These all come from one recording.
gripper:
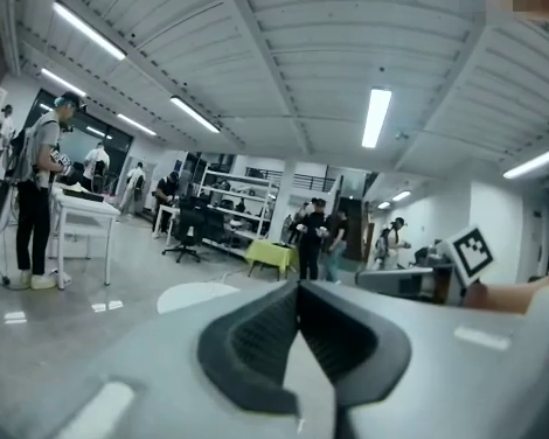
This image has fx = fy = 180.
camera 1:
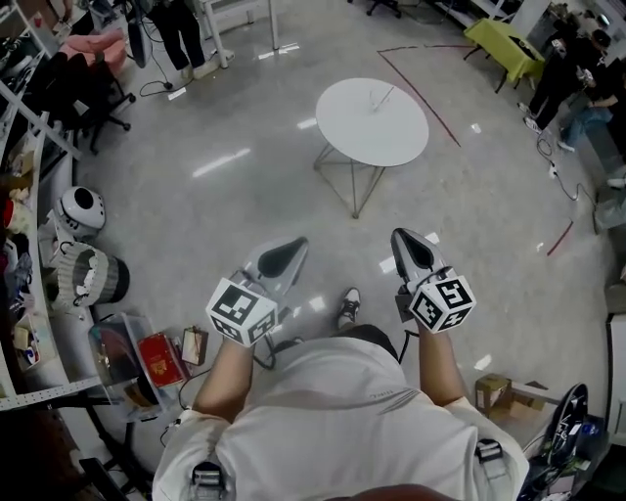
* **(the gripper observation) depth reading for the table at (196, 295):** 0.86 m
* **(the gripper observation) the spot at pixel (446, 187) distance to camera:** 2.83 m
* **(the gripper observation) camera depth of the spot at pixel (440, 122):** 1.68 m
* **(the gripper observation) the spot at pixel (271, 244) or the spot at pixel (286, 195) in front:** the spot at pixel (271, 244)
